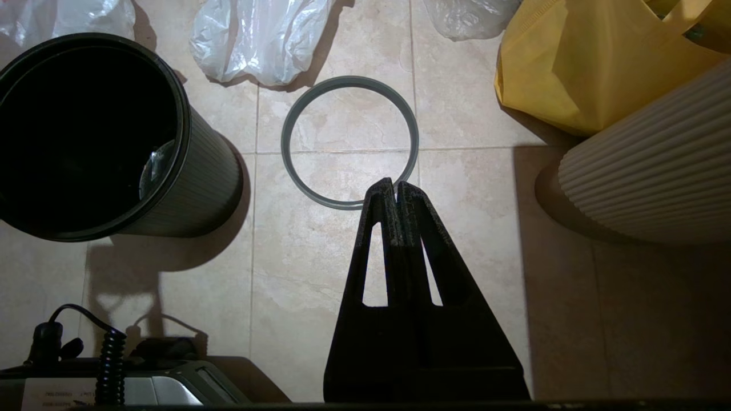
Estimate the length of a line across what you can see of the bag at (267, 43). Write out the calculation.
Physical size ~ 22.4 cm
Opposite edges: (189, 43), (317, 43)
Size in the image = 317 - 189 = 128 px
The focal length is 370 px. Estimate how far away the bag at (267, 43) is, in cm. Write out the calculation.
Depth = focal length * physical size / size in the image = 370 * 22.4 / 128 = 64.8 cm
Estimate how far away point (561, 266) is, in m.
0.647
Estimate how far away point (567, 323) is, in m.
0.633
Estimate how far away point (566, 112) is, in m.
0.564
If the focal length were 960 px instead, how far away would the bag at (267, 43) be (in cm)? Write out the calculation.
Depth = focal length * physical size / size in the image = 960 * 22.4 / 128 = 168.0 cm
